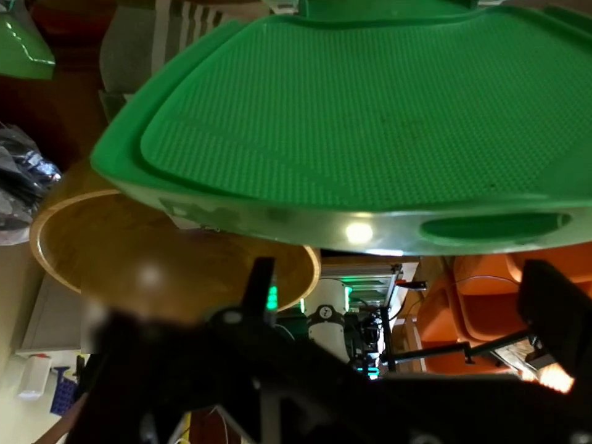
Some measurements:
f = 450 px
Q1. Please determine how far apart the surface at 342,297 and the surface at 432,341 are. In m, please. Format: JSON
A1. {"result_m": 1.41}

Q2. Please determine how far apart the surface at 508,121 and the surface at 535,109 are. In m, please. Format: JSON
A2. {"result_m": 0.02}

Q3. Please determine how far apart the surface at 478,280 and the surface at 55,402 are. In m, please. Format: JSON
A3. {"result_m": 2.45}

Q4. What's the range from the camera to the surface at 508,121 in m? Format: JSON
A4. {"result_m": 0.22}

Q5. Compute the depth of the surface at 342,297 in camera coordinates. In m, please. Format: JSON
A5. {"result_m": 1.43}

